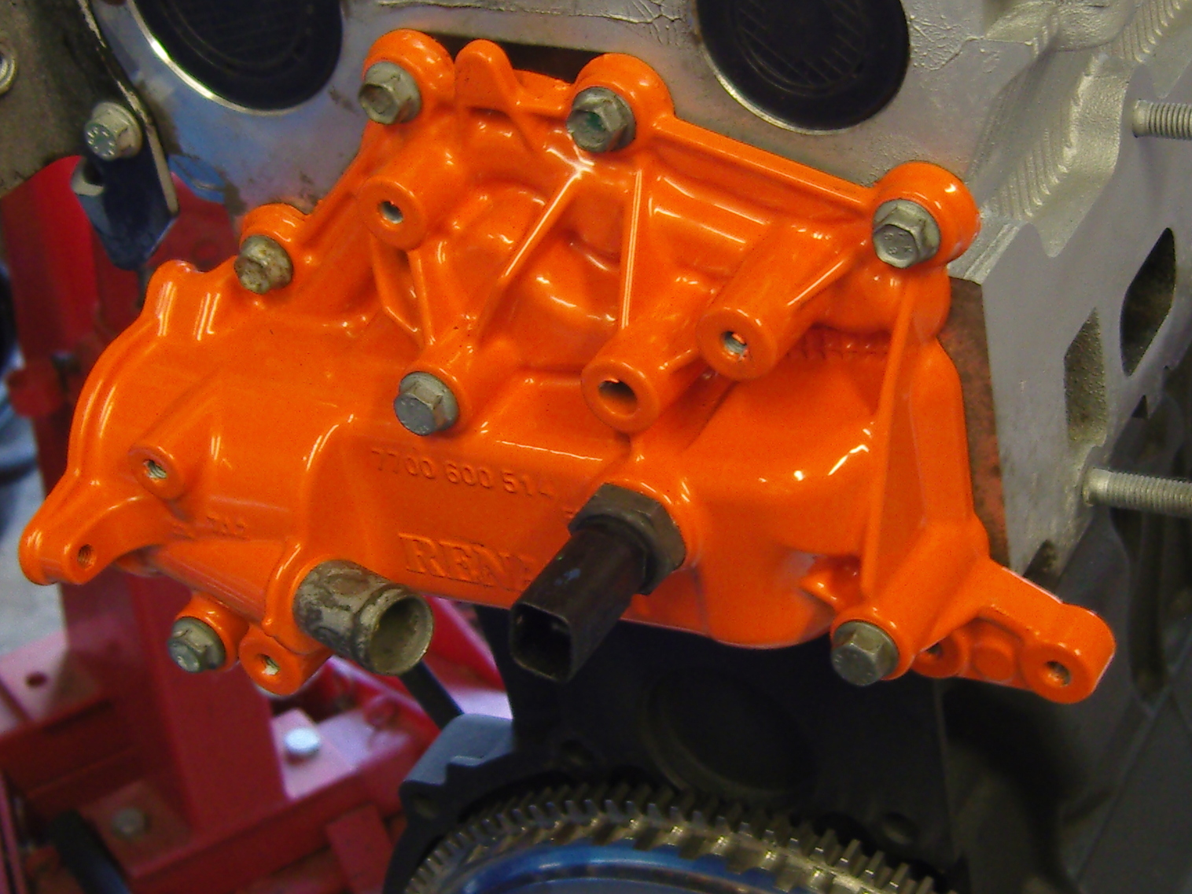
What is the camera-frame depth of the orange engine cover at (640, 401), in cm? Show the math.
Edges: (27, 572), (1027, 579)
True span across the view ≈ 20.1 cm
Span in pixels = √((1027 − 27)² + (579 − 572)²) = 1000 px
Focal length ≈ 2220 px
Distance from the camera = focal length × true span ÷ span in pixels = 2220 × 20.1 ÷ 1000 = 44.6 cm
